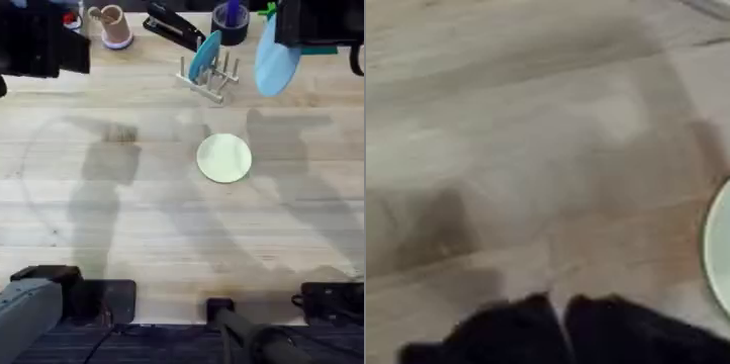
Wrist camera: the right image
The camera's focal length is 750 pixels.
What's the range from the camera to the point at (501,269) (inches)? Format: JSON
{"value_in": 17.2}

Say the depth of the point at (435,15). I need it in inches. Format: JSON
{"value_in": 17.4}

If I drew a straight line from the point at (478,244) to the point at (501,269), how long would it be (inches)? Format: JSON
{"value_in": 0.8}

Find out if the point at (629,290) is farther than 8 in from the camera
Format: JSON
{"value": true}

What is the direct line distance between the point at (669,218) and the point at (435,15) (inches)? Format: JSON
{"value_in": 7.2}

